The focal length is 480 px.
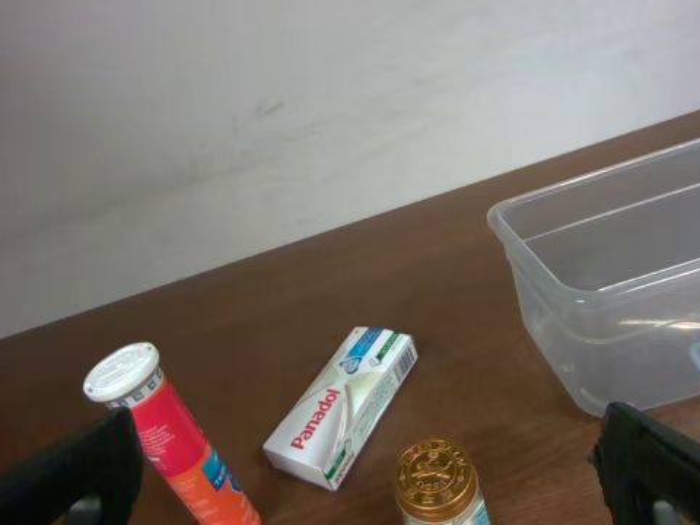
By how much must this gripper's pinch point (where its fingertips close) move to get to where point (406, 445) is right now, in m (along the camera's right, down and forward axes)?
(0.032, 0.083, 0.204)

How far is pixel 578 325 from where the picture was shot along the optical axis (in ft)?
0.758

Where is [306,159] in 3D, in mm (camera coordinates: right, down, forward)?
(-52, -126, 585)

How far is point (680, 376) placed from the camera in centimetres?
24.8

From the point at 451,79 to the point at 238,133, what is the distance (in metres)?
0.260

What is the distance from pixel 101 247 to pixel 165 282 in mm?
88

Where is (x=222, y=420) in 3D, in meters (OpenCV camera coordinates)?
(-0.100, 0.124, 0.375)

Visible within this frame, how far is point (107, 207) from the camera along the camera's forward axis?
589mm

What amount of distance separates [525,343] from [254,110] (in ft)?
1.304

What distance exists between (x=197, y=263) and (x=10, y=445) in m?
0.276

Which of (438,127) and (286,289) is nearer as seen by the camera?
(286,289)

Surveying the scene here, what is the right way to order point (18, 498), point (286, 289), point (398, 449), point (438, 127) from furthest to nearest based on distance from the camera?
1. point (438, 127)
2. point (286, 289)
3. point (398, 449)
4. point (18, 498)

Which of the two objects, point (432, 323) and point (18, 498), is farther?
point (432, 323)

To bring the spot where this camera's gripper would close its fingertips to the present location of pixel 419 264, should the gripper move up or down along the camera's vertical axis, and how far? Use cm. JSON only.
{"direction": "up", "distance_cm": 3.2}

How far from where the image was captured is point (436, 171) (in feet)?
1.990

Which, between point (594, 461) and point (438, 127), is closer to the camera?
point (594, 461)

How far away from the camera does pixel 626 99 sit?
1.925ft

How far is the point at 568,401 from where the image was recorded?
288mm

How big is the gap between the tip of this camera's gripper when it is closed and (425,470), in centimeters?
13.8

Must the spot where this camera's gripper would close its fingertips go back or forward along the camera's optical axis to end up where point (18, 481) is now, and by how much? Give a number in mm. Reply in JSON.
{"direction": "back", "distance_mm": 28}

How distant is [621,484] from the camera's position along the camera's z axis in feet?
0.275

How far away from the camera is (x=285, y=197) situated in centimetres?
60.4

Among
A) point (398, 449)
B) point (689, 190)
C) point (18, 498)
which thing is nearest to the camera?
point (18, 498)

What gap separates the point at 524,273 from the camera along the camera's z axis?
0.288 meters

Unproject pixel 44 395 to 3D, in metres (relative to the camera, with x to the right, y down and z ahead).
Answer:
(-0.309, 0.136, 0.492)

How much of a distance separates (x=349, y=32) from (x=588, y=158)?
328 mm

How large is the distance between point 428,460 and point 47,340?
22.30 inches
